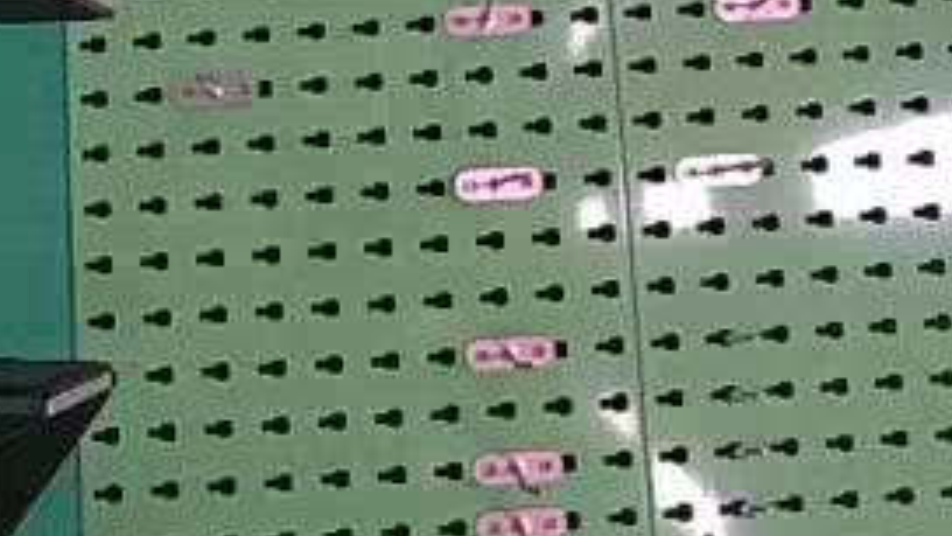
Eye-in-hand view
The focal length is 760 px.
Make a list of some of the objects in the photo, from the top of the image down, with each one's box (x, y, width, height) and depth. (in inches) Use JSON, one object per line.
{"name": "pink plastic hook plate", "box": [444, 4, 92, 35], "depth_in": 28.0}
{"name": "pink plastic hook plate", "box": [676, 154, 98, 35], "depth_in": 27.9}
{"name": "pink plastic hook plate", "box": [452, 168, 94, 35], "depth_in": 27.6}
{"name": "pink plastic hook plate", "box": [466, 336, 94, 35], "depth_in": 27.4}
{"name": "pink plastic hook plate", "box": [472, 448, 95, 42], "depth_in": 27.1}

